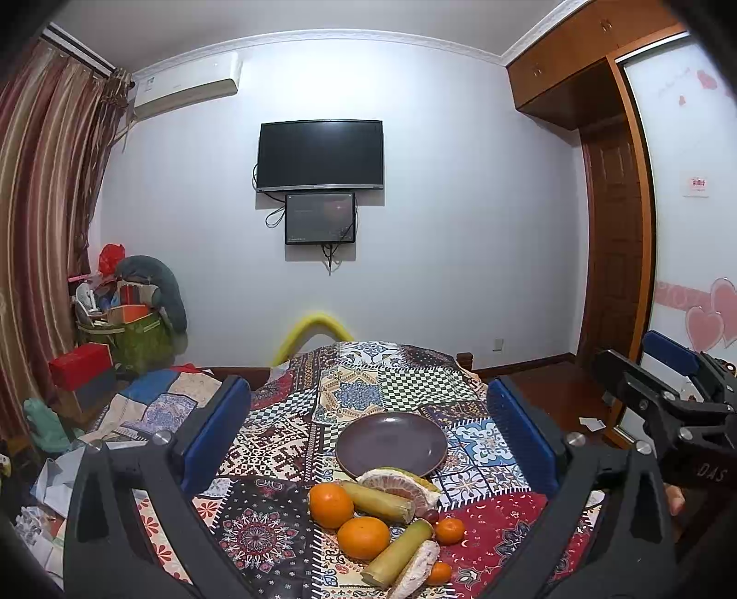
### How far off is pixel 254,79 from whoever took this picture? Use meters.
1.347 meters

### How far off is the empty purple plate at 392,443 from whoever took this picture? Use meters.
0.479 meters

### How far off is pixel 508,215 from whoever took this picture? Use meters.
1.732 meters

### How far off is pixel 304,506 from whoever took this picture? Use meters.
0.311 meters

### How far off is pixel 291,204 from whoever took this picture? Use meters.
1.483 meters

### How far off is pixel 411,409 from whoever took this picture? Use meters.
0.639 meters

